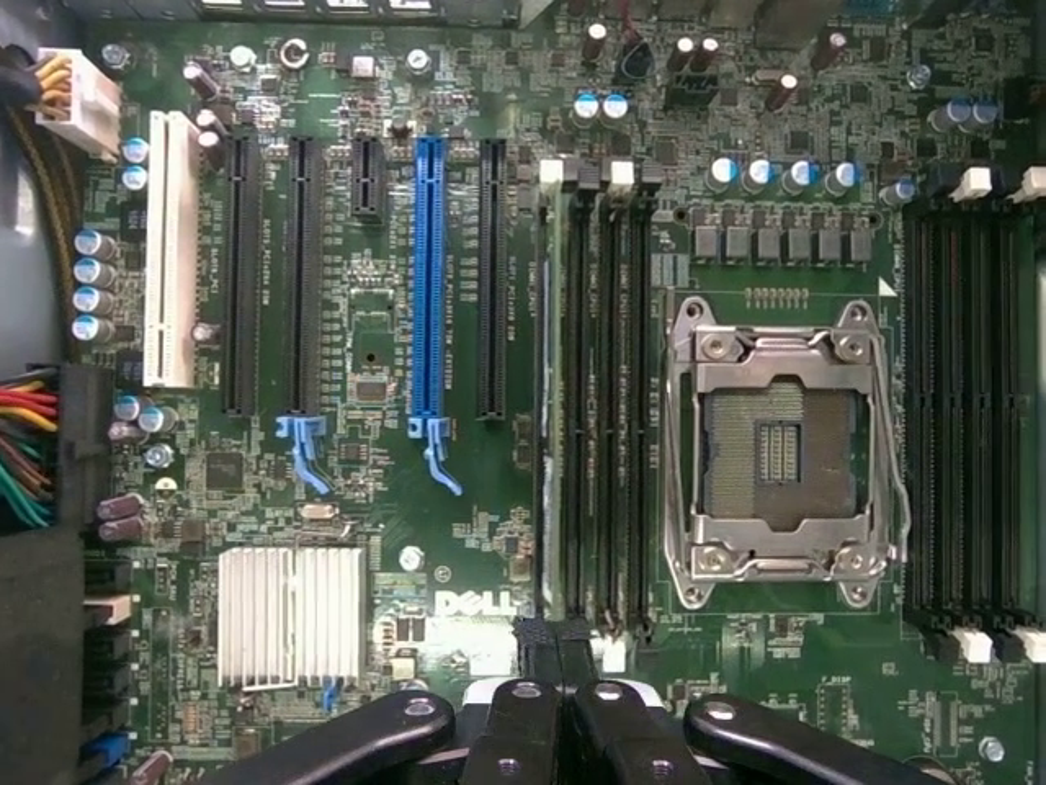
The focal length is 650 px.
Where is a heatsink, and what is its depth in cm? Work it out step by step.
Pixel: (291, 614)
Opposite edges: (218, 619), (365, 619)
Size in the image = 365 - 218 = 147 px
True size: about 4.6 cm
Distance = focal length * true size / size in the image = 650 * 4.6 / 147 = 20.3 cm
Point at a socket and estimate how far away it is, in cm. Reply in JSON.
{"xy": [785, 432], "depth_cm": 21.5}
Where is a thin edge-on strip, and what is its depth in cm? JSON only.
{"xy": [554, 411], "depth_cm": 21.3}
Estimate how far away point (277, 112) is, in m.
0.216
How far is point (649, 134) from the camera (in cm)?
21.9
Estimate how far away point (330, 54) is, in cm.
21.6
